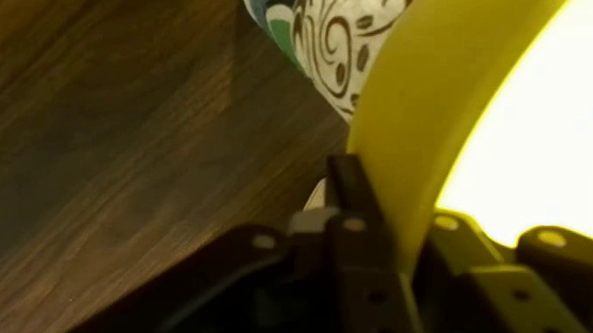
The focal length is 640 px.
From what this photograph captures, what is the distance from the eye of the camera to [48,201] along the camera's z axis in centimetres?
28.9

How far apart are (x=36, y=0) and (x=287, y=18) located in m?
0.097

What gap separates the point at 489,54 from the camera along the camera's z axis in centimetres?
11.5

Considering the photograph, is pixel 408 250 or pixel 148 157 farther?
pixel 148 157

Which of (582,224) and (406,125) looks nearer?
(406,125)

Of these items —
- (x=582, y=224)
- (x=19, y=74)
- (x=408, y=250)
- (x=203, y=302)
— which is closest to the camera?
(x=203, y=302)

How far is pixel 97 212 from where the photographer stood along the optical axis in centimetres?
30.7

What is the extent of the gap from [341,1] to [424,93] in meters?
0.091

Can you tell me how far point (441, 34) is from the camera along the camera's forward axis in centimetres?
13.5

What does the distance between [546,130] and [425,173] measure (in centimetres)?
10.8

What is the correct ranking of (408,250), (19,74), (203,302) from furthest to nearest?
1. (19,74)
2. (408,250)
3. (203,302)

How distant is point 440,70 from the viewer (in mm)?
129

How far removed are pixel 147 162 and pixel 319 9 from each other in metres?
0.127

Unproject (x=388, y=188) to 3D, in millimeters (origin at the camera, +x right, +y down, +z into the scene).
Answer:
(19, 5, 137)

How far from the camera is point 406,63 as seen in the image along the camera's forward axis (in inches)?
5.72

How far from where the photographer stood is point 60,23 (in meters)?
0.245

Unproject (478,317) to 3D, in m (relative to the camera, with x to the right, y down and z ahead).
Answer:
(0.027, 0.023, 0.101)

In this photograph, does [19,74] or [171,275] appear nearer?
[171,275]

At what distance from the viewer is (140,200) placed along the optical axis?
317 millimetres

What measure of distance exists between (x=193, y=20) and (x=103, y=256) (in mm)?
133

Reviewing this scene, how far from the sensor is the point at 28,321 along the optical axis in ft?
1.058

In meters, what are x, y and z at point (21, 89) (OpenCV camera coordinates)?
(-0.113, -0.032, 0.253)

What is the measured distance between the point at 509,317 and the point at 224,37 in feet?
0.721
